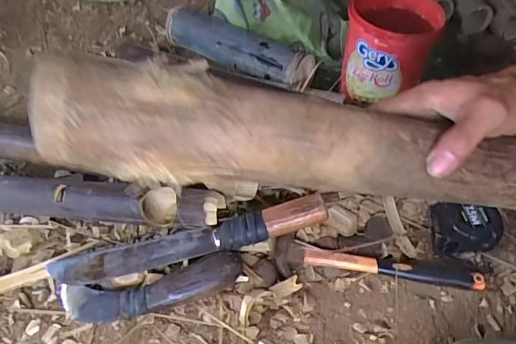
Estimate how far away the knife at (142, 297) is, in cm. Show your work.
Edges: (64, 308), (241, 271)
Actual span parallel to the image plane ≈ 21.7 cm
Span in the image = √((241 − 64)² + (308 − 271)²) = 181 px
Focal length ≈ 440 px
Distance from the camera = focal length × actual span / span in the image = 440 × 21.7 / 181 = 52.8 cm
